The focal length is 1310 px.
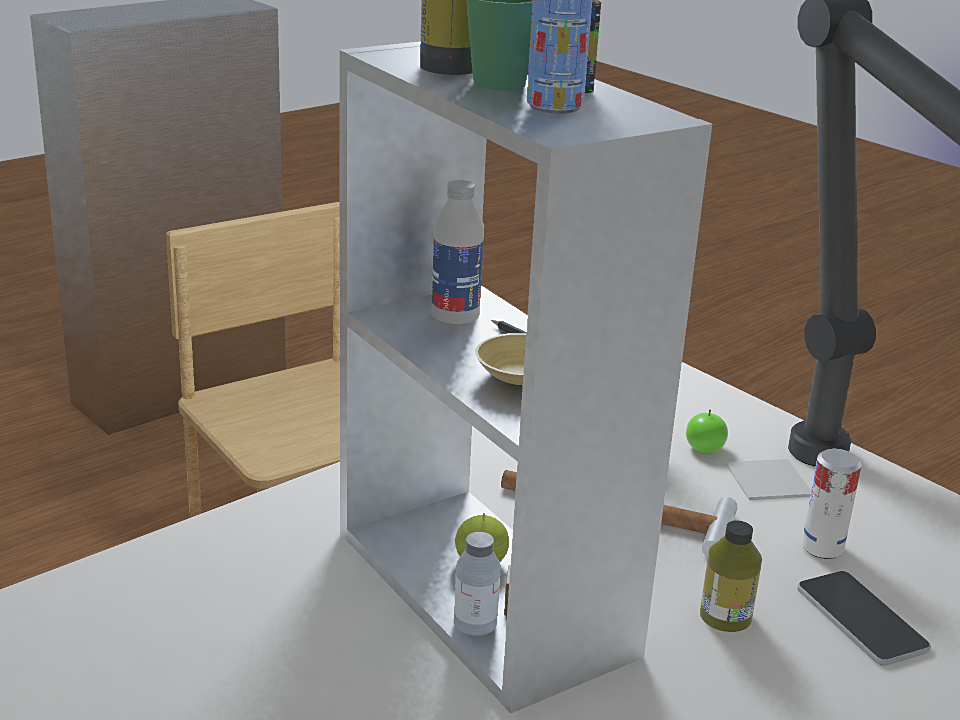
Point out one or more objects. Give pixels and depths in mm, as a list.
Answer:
- tile (768, 479): 1801 mm
- phone (864, 618): 1523 mm

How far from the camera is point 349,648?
144.4 centimetres

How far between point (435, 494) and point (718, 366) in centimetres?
267.7

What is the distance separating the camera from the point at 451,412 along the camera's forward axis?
1.64 meters

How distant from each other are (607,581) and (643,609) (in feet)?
0.26

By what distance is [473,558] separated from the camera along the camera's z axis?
4.640 ft

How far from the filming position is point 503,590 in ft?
5.00

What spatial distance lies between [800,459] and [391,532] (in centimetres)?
61.4

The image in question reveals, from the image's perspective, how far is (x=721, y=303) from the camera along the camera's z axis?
184.36 inches

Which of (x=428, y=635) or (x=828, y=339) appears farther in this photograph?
(x=828, y=339)

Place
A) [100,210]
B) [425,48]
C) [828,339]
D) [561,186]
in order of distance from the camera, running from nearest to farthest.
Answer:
[561,186] → [425,48] → [828,339] → [100,210]

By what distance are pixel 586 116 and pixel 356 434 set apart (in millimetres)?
550

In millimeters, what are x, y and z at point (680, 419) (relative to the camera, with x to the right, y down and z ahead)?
(300, 89, 1954)

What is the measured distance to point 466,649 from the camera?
1.43 metres

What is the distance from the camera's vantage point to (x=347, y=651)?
144.0 cm

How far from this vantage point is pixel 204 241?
109.66 inches

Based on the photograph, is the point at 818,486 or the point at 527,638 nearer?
the point at 527,638

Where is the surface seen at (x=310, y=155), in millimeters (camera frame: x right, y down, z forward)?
(-777, -938, 5996)
